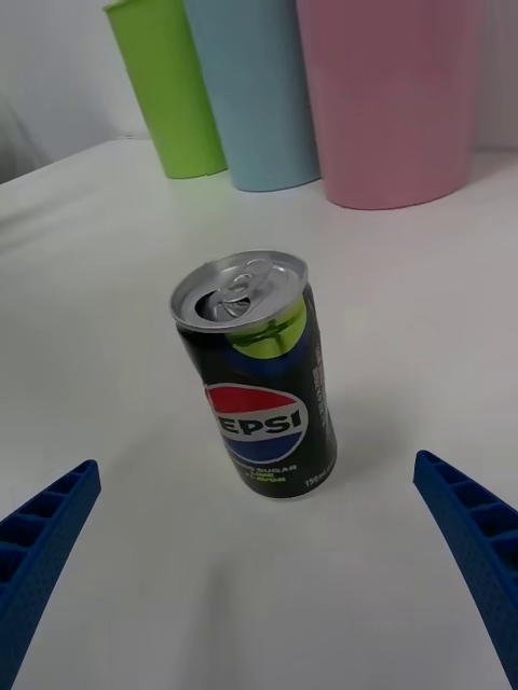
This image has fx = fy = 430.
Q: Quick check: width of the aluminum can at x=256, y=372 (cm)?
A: 4.6
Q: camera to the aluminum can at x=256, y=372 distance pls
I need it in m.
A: 0.148
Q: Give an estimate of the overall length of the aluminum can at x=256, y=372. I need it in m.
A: 0.111
